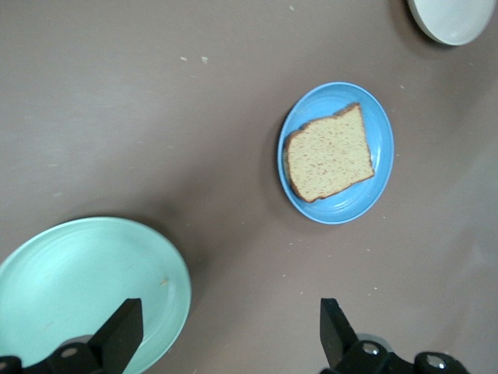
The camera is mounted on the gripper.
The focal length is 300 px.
- The mint-green plate @ [70, 276] sideways from the fingers: how far, in cm? A rough figure will do.
- left by 19 cm
- Should the jaws be shifted right to match up with the blue plate @ [329, 97]? (yes/no)
- yes
- Give me the in-plane correction for aiming the gripper at the bread slice @ [327, 153]. (Unit: cm) A rough figure will do.
- right by 12 cm, up by 9 cm
- Need depth of the mint-green plate @ [70, 276] from the camera. (Unit: cm) A rough figure will do.
- 33 cm
- Along the approach axis only, how far from the fingertips to the bread slice @ [327, 153], in cm? A rough figure will do.
- 26 cm
